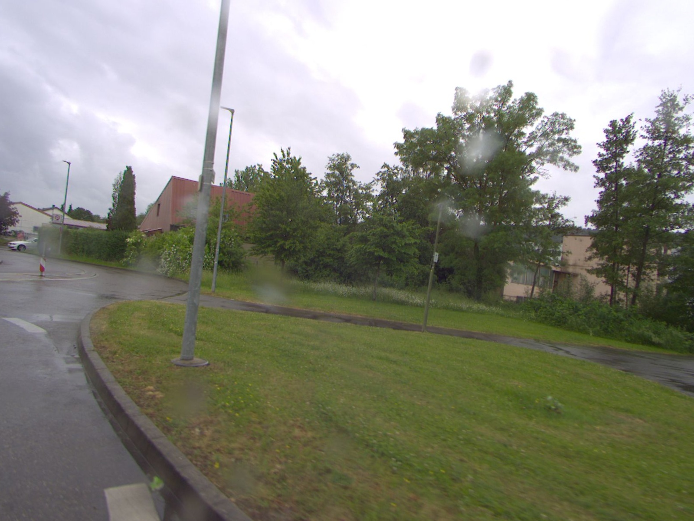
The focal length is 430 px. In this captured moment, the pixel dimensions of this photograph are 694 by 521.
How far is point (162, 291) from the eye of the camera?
1817 centimetres

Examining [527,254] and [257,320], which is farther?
[527,254]

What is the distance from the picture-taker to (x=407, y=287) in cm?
3352

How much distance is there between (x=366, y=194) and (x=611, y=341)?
3412 cm

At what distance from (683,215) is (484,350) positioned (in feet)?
60.9

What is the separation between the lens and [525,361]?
33.0 ft

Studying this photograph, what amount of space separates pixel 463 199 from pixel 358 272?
1013cm

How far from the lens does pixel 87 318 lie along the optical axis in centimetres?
797

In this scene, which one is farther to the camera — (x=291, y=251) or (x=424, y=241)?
(x=424, y=241)

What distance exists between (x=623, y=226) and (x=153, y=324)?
25548 millimetres

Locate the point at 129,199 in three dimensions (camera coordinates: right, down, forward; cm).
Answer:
(-1728, -465, 3403)

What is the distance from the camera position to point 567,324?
22.3 metres

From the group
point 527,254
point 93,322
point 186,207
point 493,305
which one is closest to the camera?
point 93,322

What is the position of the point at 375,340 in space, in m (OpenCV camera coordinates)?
(0.69, 1.87, 10.36)

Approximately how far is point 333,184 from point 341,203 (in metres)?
2.38

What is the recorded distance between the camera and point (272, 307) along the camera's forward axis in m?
17.4

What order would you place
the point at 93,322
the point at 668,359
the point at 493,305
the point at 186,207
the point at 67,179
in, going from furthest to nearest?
1. the point at 67,179
2. the point at 186,207
3. the point at 493,305
4. the point at 668,359
5. the point at 93,322

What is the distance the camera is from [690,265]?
26694mm

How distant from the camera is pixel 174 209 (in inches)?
1470

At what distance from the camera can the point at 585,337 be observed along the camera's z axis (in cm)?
1982

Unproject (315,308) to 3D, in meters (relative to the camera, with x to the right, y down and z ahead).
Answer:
(-1.33, 1.94, 17.84)

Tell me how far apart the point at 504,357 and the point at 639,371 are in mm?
4634

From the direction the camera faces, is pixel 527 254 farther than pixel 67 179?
No
